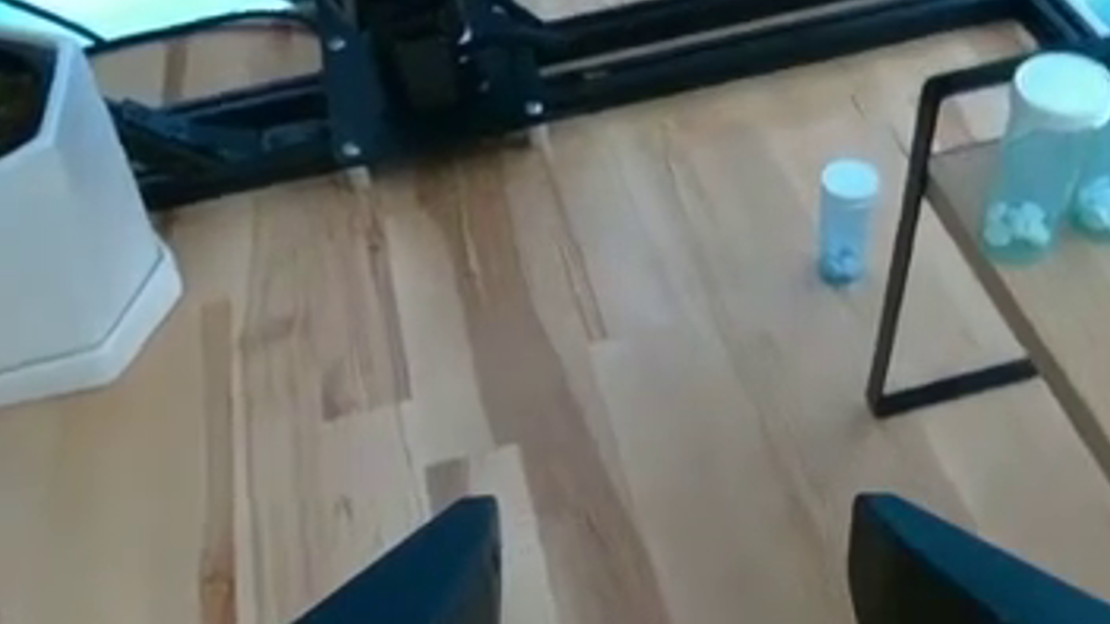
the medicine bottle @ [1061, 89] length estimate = 7 centimetres
